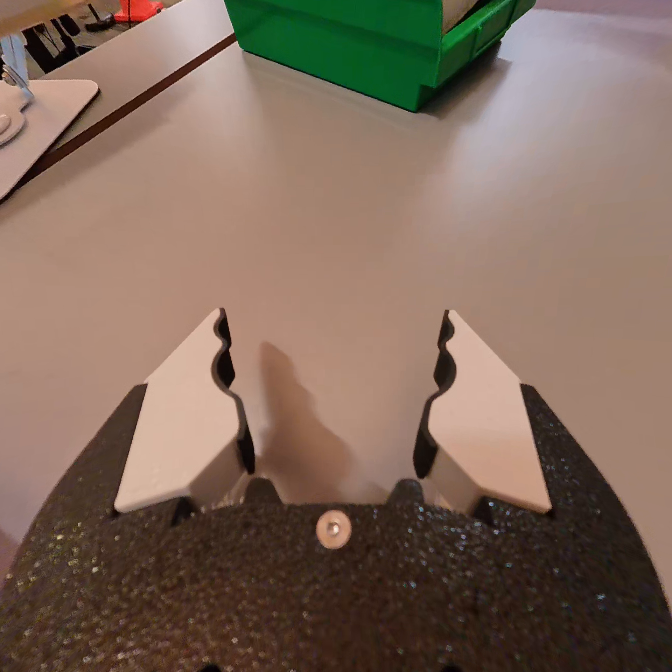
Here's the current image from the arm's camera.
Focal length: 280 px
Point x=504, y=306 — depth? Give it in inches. Approx. 7.2 inches
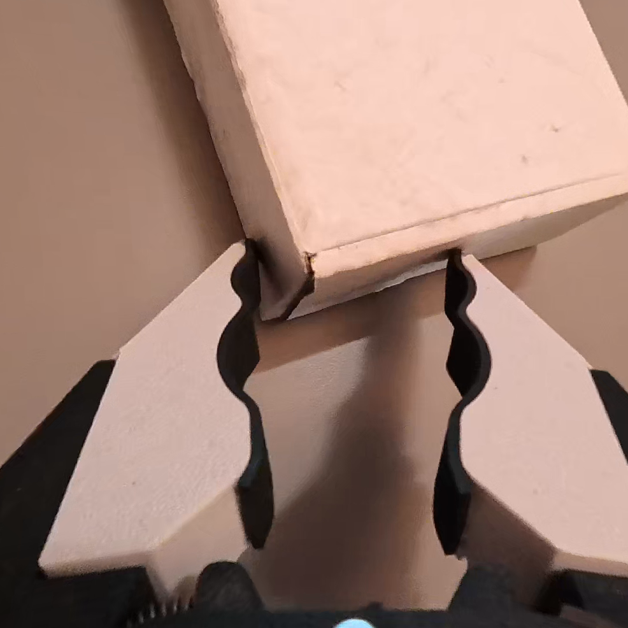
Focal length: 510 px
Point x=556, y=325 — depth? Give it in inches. Approx. 7.1 inches
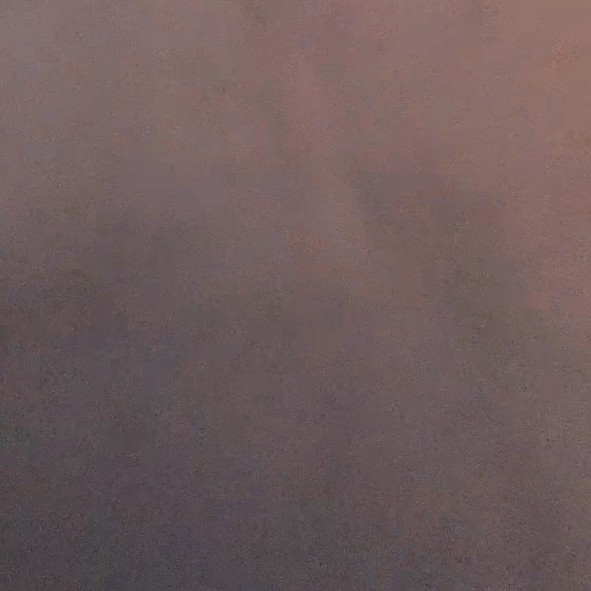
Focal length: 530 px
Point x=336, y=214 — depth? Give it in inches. Approx. 1.4 inches
